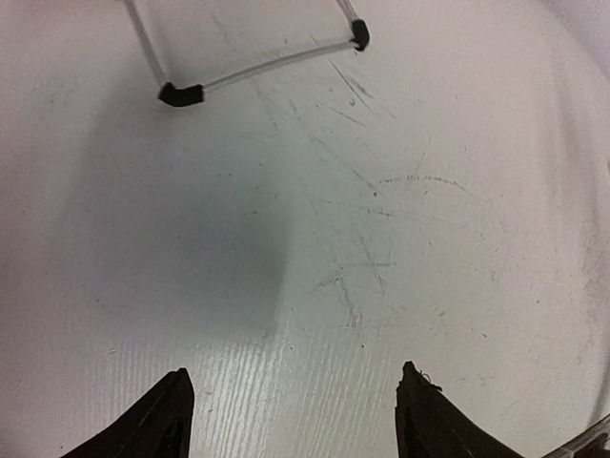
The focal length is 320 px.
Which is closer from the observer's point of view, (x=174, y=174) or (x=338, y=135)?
(x=174, y=174)

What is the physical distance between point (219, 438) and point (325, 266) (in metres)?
0.13

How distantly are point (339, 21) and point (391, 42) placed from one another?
46 mm

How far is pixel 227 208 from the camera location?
18.1 cm

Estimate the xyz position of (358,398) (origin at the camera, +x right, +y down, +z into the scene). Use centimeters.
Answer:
(4.3, 12.0, 19.8)

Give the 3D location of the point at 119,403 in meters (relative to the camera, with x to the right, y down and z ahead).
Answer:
(-0.104, 0.106, 0.152)

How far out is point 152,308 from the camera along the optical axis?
16.3cm

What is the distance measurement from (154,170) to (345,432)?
21.1 centimetres

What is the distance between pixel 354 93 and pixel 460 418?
203mm

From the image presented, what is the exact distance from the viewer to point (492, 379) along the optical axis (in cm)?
24.2

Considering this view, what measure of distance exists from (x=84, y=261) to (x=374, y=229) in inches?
7.03

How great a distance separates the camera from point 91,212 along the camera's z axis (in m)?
0.16

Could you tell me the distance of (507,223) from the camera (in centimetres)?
25.6

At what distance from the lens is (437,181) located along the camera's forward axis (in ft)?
0.75

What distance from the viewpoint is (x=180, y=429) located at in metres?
0.09

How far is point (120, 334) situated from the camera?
15.6 cm

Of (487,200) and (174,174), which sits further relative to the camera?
(487,200)

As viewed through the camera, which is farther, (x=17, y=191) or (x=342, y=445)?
(x=342, y=445)

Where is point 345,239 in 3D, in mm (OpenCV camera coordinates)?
(31, 10, 202)

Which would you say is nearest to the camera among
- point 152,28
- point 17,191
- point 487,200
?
point 17,191

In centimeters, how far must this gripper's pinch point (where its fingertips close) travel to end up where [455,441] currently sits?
5.1

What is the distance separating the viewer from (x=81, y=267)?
152 mm

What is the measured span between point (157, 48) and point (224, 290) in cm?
15.6

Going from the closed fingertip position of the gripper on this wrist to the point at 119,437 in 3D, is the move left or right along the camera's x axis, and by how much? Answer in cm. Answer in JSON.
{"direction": "left", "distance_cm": 4.1}

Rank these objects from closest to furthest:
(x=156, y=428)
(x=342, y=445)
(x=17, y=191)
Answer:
(x=156, y=428)
(x=17, y=191)
(x=342, y=445)

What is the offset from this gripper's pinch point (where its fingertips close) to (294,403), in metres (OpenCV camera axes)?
(-0.001, 0.062, 0.091)

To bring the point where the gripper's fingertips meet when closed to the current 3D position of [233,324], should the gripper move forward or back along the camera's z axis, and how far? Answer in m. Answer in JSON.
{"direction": "forward", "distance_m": 0.083}
